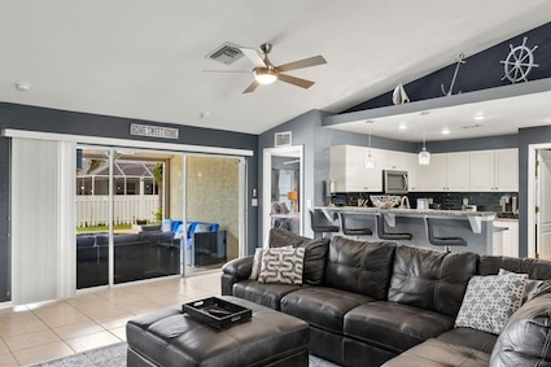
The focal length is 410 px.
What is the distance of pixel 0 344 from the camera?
359 cm

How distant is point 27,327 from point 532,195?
7.08 meters

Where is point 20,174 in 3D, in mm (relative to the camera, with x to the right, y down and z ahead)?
(-3074, -107, 4787)

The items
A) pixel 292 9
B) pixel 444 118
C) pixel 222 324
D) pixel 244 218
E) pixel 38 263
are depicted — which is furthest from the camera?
pixel 244 218

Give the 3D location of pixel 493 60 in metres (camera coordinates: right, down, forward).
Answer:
(2.86, -1.62, 5.54)

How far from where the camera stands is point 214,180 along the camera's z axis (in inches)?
280

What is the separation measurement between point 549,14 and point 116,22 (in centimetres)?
482

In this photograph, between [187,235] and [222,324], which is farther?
[187,235]

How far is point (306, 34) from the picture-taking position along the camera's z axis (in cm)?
431

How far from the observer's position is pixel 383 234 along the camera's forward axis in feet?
18.6

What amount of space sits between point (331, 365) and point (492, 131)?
562cm

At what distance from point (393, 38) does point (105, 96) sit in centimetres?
352

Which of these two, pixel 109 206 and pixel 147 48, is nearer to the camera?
pixel 147 48

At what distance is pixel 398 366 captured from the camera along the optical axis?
2.14m

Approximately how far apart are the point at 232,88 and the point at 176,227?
2458 millimetres

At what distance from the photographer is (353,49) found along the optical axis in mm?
4899

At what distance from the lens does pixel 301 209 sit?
22.9 feet

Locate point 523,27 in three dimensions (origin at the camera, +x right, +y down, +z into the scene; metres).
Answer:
(3.03, -1.91, 5.18)

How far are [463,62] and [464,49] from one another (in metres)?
0.29

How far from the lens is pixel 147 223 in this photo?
614 cm

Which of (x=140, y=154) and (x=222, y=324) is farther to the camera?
(x=140, y=154)

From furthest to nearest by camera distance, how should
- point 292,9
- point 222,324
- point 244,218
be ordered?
point 244,218
point 292,9
point 222,324

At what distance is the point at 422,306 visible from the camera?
321 centimetres
